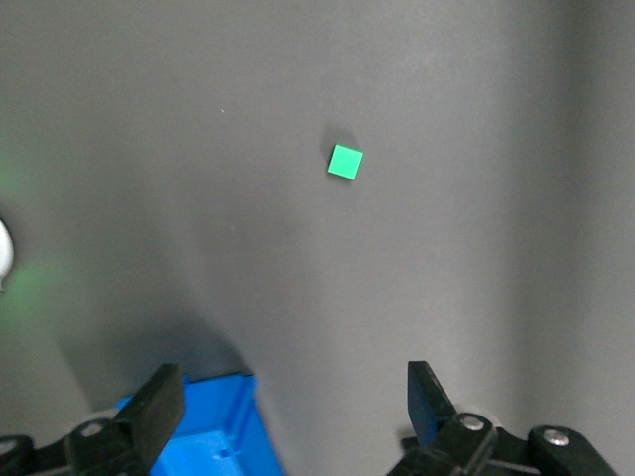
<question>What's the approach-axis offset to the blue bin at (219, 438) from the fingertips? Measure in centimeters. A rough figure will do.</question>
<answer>30 cm</answer>
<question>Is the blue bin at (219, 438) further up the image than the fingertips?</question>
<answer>nope</answer>
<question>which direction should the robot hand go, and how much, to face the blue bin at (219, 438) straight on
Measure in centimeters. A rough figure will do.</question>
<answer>left: 12 cm and down: 21 cm</answer>
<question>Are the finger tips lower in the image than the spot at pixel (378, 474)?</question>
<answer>nope</answer>
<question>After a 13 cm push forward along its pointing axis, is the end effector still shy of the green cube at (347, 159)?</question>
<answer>yep</answer>
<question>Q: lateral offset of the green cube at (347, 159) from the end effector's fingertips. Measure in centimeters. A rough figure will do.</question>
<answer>right: 4 cm</answer>
